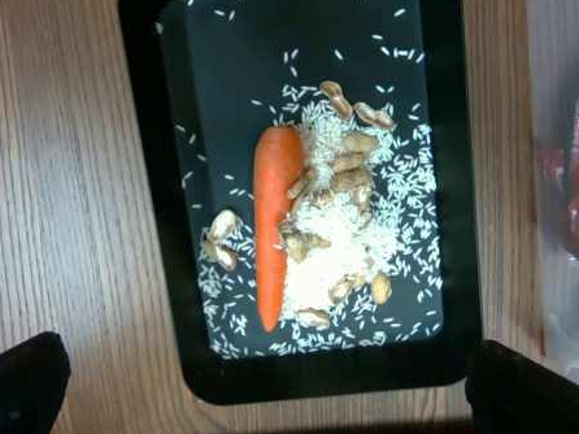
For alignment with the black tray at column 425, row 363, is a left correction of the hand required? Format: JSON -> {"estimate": false}
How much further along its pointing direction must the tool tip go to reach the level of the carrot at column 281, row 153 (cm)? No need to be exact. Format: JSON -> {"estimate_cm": 17}
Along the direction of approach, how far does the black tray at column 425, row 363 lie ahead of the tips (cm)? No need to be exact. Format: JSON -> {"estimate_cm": 15}
